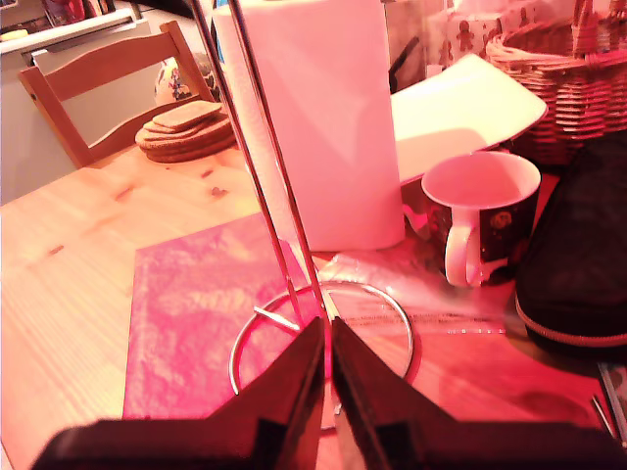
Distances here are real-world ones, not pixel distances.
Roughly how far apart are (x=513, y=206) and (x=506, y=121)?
11.0 centimetres

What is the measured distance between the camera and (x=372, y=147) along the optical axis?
13.81 inches

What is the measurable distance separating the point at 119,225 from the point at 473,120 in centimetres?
43.8

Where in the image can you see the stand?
(313, 286)

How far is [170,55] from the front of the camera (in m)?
0.93

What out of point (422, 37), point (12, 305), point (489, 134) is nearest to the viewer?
point (489, 134)

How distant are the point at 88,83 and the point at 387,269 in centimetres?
69.9

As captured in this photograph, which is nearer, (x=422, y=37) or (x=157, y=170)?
(x=422, y=37)

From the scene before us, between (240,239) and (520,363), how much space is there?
0.30 meters

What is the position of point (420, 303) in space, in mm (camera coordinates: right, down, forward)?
(79, 51, 347)

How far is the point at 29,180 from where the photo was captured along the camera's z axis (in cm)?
180.8

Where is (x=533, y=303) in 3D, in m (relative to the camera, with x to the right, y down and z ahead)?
(0.128, 0.039, 0.268)

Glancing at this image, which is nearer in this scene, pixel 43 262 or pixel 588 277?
pixel 588 277

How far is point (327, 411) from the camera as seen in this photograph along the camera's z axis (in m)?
0.29

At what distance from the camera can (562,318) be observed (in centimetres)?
25.6

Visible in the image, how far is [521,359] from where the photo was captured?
0.29 m

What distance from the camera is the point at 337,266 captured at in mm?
406

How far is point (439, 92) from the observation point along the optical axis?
49.4 cm
